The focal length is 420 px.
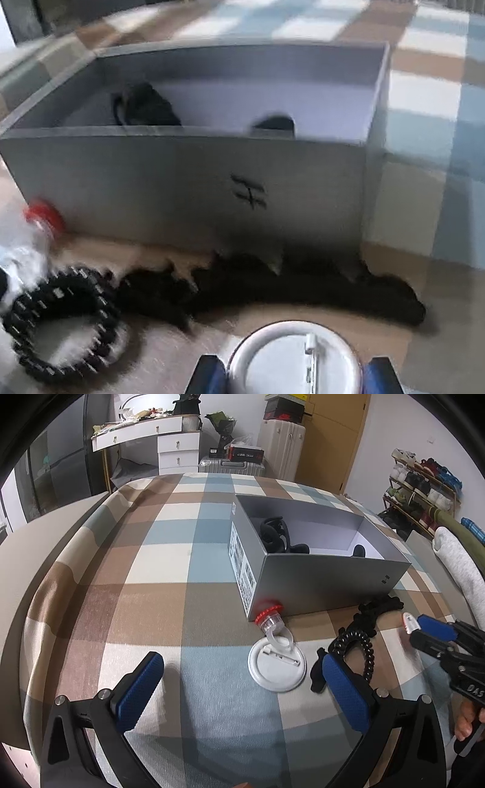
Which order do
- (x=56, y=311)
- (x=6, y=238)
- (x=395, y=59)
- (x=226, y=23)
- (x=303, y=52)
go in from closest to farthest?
(x=56, y=311) → (x=303, y=52) → (x=6, y=238) → (x=395, y=59) → (x=226, y=23)

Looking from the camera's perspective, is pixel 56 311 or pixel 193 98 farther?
pixel 193 98

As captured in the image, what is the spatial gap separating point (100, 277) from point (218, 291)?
0.160ft

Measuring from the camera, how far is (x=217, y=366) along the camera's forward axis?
107 mm

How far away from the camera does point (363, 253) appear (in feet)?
0.57

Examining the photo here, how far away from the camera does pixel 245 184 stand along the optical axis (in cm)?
15.5

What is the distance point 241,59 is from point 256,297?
12.9 centimetres

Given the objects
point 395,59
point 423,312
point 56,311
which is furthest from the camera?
point 395,59

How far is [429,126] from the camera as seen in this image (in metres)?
0.25

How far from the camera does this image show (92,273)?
16.5cm

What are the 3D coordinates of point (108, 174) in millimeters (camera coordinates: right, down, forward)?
(-58, -11, 178)

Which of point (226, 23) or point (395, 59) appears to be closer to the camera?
point (395, 59)

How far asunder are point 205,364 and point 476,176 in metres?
0.18

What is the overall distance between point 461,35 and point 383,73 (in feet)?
0.96

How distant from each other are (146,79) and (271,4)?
0.33 metres

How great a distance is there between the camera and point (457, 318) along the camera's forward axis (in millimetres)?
141

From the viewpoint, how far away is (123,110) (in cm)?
23.5

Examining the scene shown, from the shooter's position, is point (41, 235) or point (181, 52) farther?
point (181, 52)

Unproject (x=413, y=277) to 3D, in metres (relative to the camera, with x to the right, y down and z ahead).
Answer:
(0.070, 0.032, 0.161)

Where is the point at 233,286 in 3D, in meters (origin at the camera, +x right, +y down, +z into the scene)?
(-0.004, 0.035, 0.163)

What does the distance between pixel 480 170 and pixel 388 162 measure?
0.05 m

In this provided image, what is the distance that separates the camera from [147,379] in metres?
0.15

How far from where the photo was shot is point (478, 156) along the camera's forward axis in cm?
21.7
